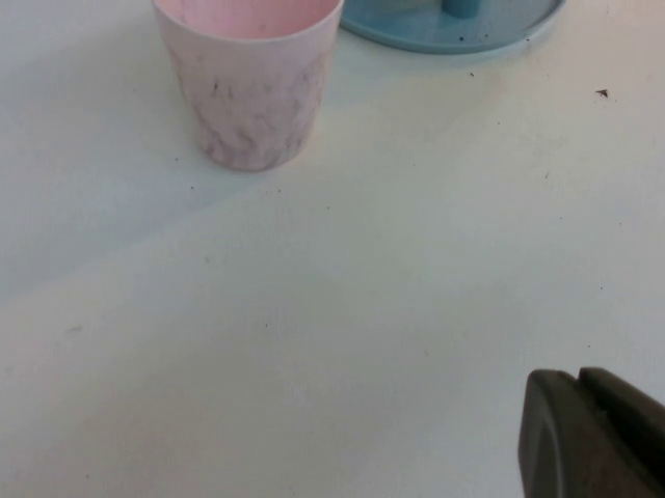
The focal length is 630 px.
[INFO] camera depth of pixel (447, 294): 27.7 cm
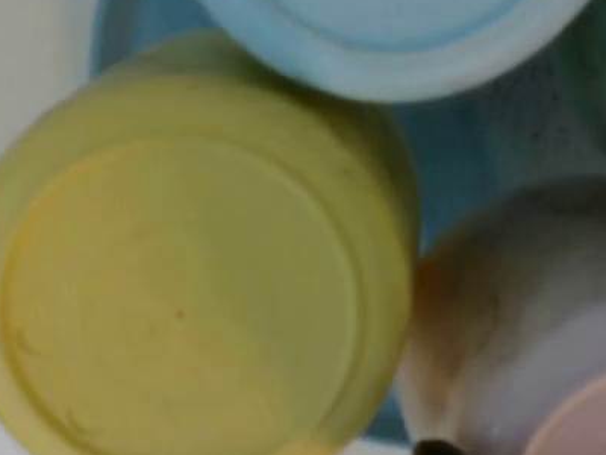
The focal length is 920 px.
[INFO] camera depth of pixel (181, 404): 11.8 cm
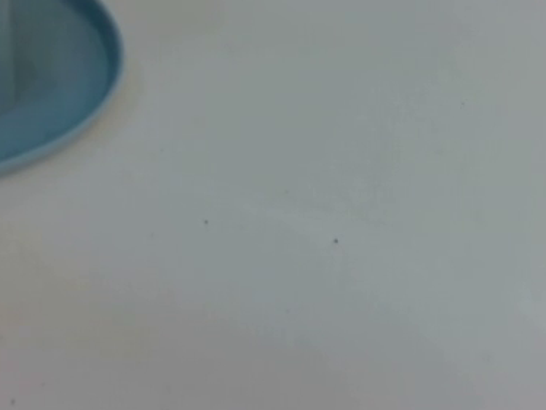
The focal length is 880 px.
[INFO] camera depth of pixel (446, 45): 47.9 cm
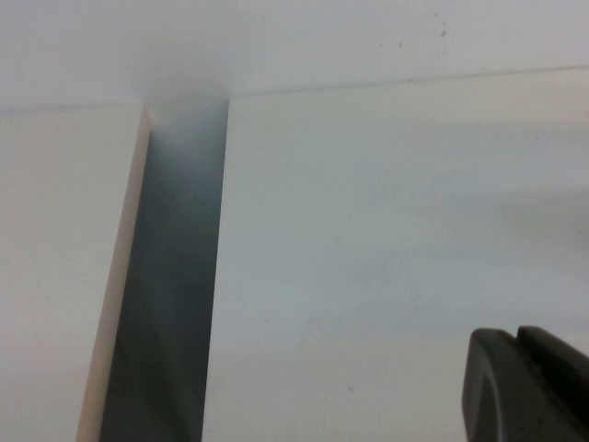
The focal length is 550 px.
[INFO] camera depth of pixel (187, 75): 58.0 cm
